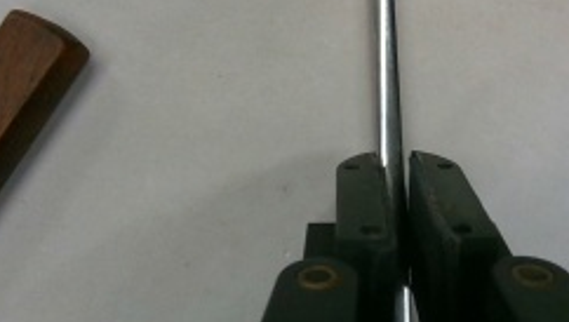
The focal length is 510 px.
1. Estimate the true distance between the thin metal rod @ column 379, row 19 and pixel column 175, row 255.
68 millimeters
2. Estimate the true distance between pixel column 55, row 172 and pixel column 403, row 55.
80 millimeters
3. Estimate the true distance between pixel column 273, row 45 and pixel column 102, row 81.
38 millimeters
